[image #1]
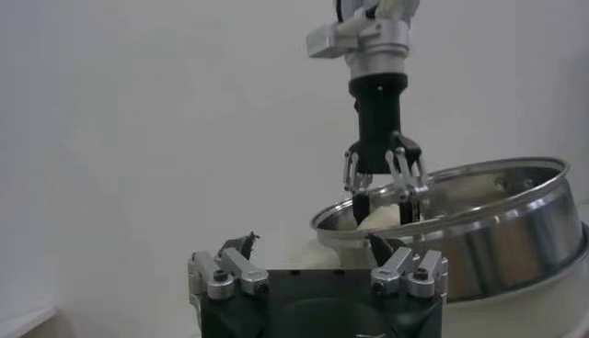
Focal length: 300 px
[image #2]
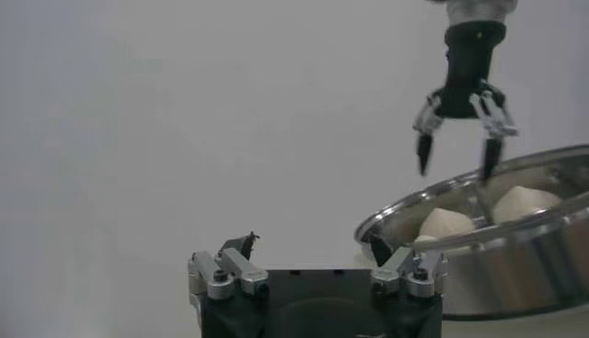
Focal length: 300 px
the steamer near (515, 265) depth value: 0.232 m
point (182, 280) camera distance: 0.682 m
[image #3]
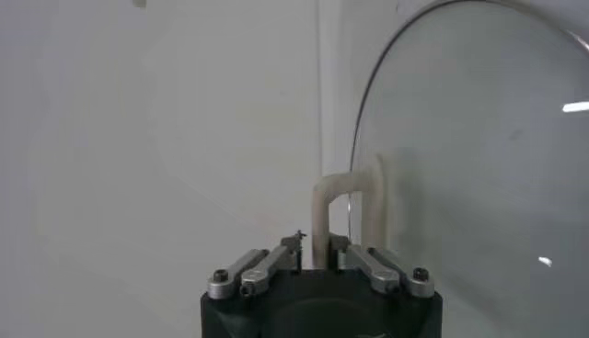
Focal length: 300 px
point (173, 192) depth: 0.514 m
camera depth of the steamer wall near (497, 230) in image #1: 0.245 m
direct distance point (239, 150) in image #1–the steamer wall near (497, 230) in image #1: 0.530 m
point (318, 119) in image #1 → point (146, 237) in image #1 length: 0.468 m
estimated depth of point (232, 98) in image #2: 0.675 m
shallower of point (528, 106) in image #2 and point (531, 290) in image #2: point (531, 290) in image #2
